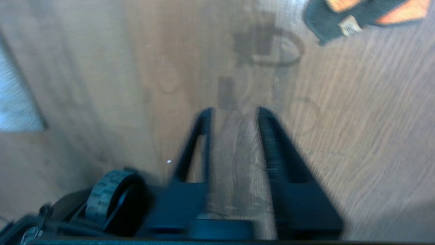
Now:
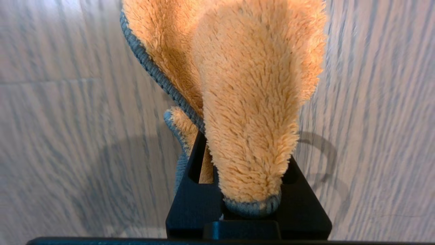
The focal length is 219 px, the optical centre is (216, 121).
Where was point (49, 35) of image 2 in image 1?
out of view
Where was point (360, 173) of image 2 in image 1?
out of view
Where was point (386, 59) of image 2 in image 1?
out of view
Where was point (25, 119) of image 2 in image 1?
out of view
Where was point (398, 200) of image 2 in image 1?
out of view
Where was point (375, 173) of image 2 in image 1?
out of view
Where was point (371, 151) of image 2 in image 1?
out of view
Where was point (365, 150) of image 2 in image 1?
out of view
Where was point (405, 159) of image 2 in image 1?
out of view
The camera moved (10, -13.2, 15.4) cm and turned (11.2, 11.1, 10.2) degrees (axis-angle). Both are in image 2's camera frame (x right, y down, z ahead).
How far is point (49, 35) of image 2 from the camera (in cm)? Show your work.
Match in image 1: out of view, so can't triangulate
Depth by eye ≈ 12.6 cm
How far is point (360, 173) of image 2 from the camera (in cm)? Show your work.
Match in image 1: out of view, so can't triangulate
Depth by eye ≈ 16.7 cm
